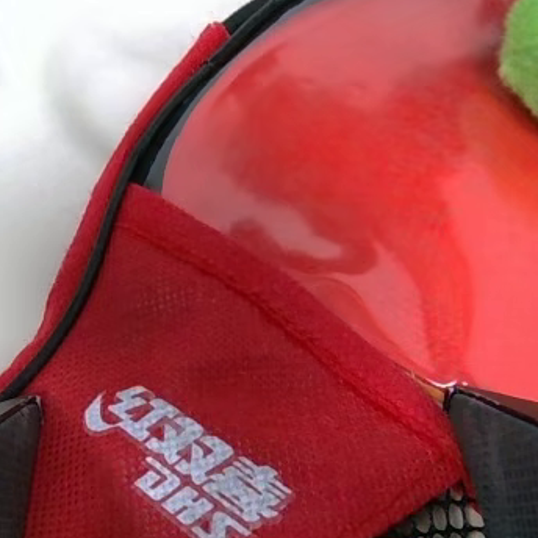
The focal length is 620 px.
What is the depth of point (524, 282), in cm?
11.5
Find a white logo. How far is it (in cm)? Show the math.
Position in the image: (213, 493)
Endpoints: (87, 412), (262, 523)
Span in the image = √((262 − 87)² + (523 − 412)²) = 207 px
Physical span ≈ 3.3 cm
Depth = focal length × physical span ÷ span in the image = 620 × 3.3 ÷ 207 = 9.9 cm
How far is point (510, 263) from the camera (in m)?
0.12
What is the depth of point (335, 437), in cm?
9.5
